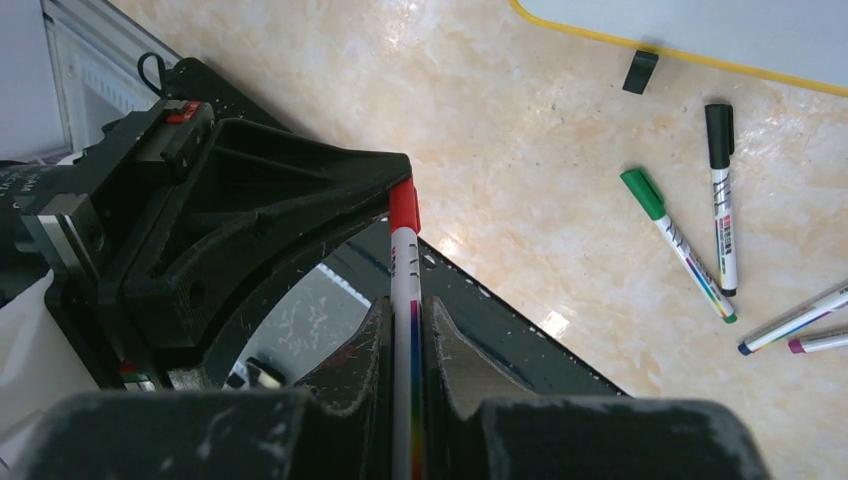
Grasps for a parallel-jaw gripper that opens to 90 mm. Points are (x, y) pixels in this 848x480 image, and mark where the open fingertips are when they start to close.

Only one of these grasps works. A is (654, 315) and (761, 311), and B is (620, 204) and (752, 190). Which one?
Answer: B

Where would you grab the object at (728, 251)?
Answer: [[634, 226], [751, 218]]

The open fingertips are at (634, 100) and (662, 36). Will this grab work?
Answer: Yes

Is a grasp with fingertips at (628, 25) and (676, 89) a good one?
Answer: Yes

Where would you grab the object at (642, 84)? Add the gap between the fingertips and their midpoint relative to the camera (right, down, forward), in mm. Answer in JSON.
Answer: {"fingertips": [[613, 61], [670, 75]], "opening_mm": 35, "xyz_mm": [136, -110, 269]}

